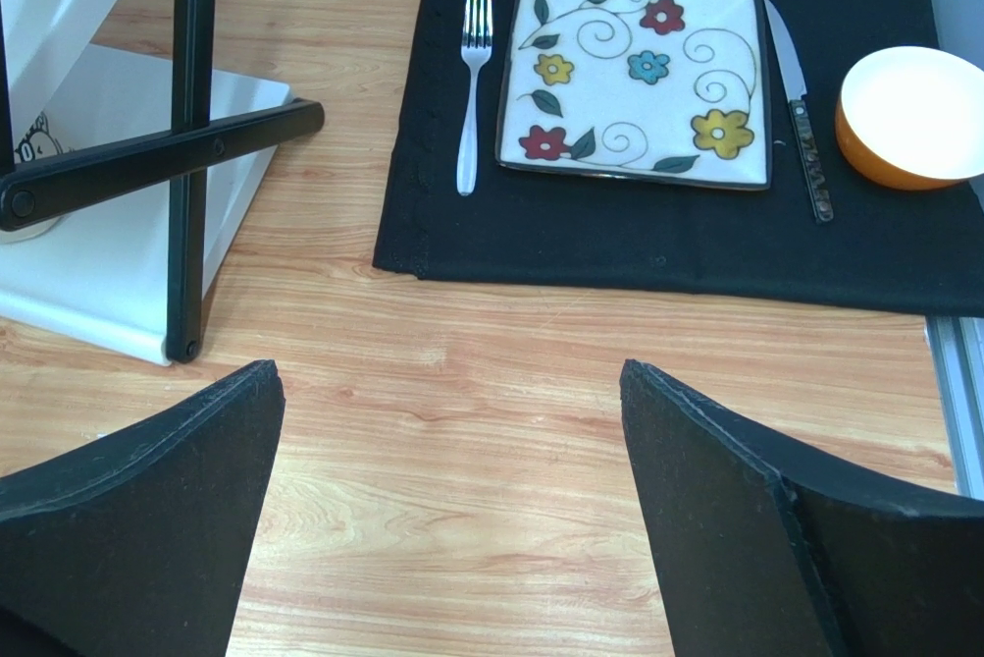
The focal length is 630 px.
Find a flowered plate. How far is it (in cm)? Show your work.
Pixel: (636, 76)
Endpoints: (506, 67), (767, 91)
Size in pixels = √((767 − 506)² + (91 − 67)²) = 262 px
Real size ≈ 21.3 cm
Depth = focal length × real size / size in pixels = 630 × 21.3 / 262 = 51.2 cm
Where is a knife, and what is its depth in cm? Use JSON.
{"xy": [784, 46], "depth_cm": 54.2}
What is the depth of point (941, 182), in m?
0.443
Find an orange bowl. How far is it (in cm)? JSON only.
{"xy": [923, 113], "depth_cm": 46.6}
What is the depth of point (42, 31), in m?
0.289
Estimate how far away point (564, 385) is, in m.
0.444
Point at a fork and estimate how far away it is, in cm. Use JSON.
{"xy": [479, 7], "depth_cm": 56.7}
